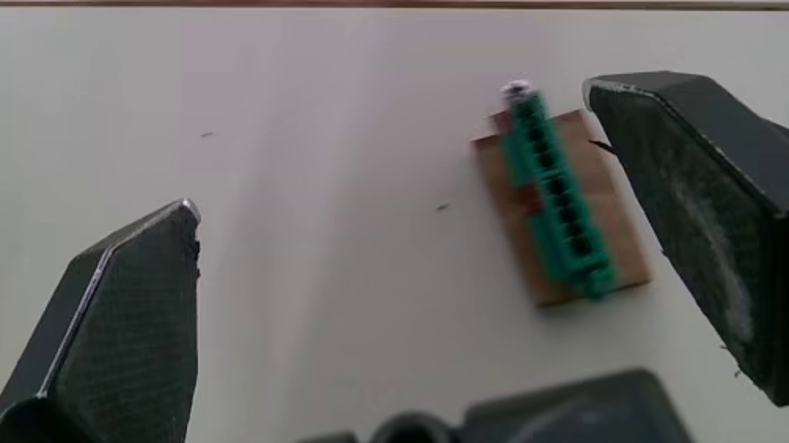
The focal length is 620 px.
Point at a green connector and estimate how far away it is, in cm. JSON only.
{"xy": [568, 237], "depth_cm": 11.9}
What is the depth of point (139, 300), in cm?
8.2
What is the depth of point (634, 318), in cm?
11.5
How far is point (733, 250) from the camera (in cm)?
6.6
